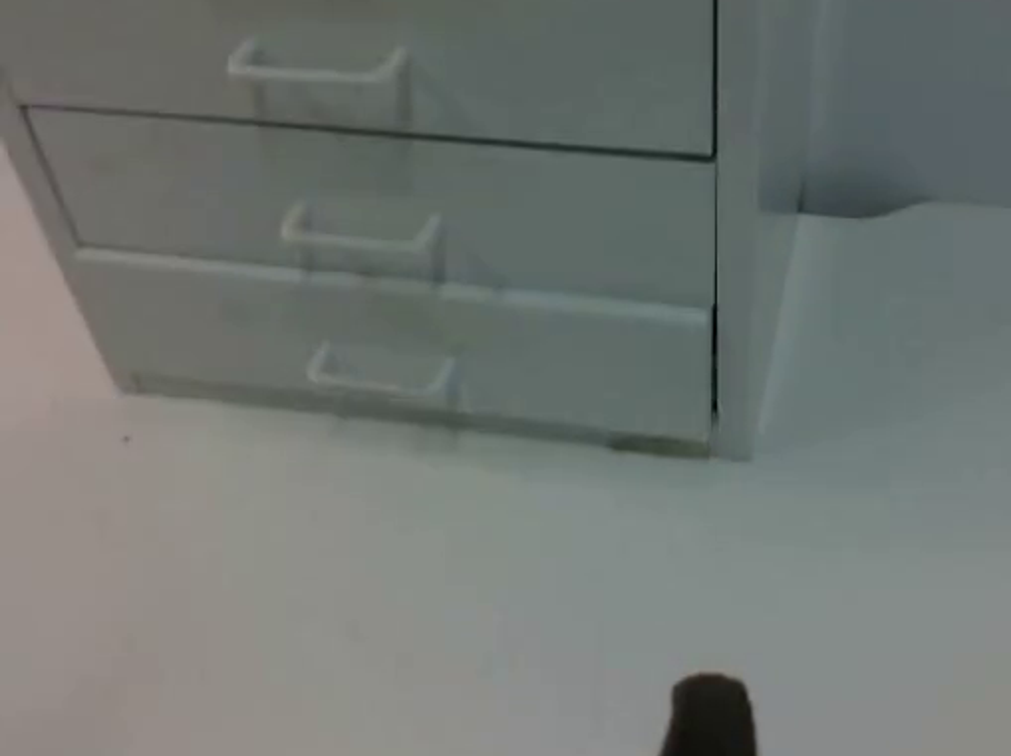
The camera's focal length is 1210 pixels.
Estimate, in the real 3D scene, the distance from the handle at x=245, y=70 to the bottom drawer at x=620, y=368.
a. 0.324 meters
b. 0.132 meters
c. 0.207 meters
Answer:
c
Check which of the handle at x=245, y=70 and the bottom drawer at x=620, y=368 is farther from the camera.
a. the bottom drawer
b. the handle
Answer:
a
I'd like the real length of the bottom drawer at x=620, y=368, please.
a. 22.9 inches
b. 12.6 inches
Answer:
b
